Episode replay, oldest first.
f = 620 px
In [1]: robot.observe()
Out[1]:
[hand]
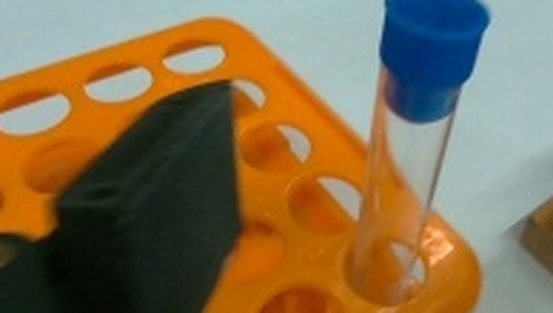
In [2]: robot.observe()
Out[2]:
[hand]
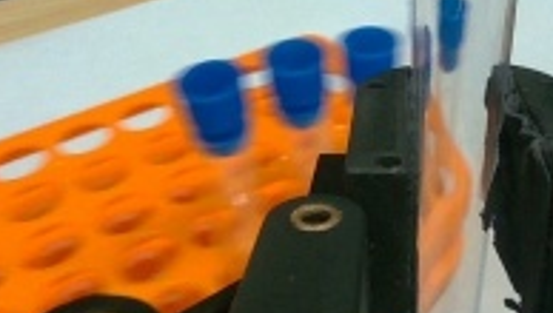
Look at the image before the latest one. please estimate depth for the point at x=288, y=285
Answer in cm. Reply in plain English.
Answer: Measured from the camera, the point at x=288, y=285 is 13.6 centimetres away.
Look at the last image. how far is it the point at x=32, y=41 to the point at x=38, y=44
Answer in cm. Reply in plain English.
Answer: The real-world distance between the point at x=32, y=41 and the point at x=38, y=44 is approximately 0.5 centimetres.
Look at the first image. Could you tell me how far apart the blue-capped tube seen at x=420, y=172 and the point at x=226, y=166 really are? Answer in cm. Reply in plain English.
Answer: The 3D distance between the blue-capped tube seen at x=420, y=172 and the point at x=226, y=166 comes to 3.6 centimetres.
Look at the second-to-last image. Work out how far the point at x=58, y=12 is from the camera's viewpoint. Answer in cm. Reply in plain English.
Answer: Measured from the camera, the point at x=58, y=12 is 28.3 centimetres away.
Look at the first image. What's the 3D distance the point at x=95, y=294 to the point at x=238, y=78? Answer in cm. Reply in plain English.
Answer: The direct distance between the point at x=95, y=294 and the point at x=238, y=78 works out to 11.7 centimetres.
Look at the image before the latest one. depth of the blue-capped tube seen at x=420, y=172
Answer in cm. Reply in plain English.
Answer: Along the camera's viewing axis, the blue-capped tube seen at x=420, y=172 is 11.0 centimetres out.
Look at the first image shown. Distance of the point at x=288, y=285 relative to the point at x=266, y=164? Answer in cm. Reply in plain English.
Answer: Straight-line distance, the point at x=266, y=164 to the point at x=288, y=285: 3.8 centimetres.
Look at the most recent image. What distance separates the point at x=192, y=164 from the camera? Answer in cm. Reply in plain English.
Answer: The camera sees the point at x=192, y=164 at a depth of 23.0 centimetres.
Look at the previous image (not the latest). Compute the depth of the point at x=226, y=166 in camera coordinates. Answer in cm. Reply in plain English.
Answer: Along the camera's viewing axis, the point at x=226, y=166 is 9.4 centimetres out.
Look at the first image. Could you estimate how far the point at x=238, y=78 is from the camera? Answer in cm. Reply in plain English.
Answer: The camera sees the point at x=238, y=78 at a depth of 18.3 centimetres.
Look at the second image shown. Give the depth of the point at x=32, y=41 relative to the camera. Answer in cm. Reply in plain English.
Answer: The point at x=32, y=41 lies at roughly 39.1 centimetres from the camera.
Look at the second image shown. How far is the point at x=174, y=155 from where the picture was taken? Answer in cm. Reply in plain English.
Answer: The point at x=174, y=155 has a depth from the camera of 24.1 centimetres.
